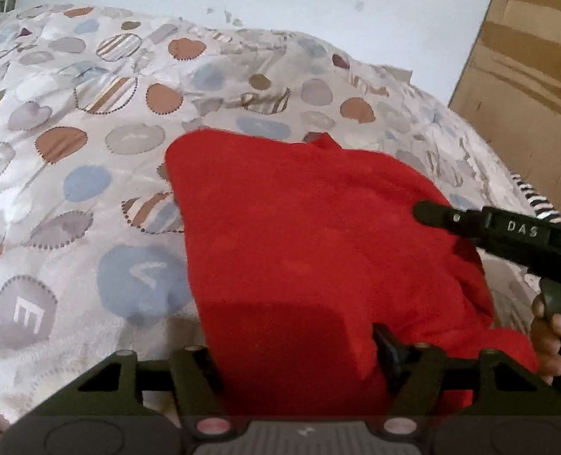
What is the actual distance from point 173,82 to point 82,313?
1.149 feet

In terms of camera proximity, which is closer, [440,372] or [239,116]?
[440,372]

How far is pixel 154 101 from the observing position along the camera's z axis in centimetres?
36.5

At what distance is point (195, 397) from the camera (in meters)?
0.072

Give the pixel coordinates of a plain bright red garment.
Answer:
(303,234)

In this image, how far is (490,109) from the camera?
3.589 ft

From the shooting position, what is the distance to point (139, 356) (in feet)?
0.510

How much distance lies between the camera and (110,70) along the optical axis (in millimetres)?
385

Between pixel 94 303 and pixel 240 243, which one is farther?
pixel 94 303

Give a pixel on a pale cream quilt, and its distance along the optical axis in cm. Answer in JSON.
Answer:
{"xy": [68, 141], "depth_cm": 28.4}

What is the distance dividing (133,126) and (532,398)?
1.314 ft

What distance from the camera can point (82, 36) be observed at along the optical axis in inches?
16.14

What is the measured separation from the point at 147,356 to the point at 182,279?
0.056m

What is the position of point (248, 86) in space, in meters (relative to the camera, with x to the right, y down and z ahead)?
(-0.052, -0.219, 0.459)

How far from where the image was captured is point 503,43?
98.0 cm

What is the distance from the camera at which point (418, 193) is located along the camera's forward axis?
0.240 meters

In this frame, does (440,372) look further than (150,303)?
No

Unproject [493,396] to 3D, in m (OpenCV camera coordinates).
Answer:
(0.052, 0.041, 0.057)

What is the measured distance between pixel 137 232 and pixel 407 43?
1489 mm
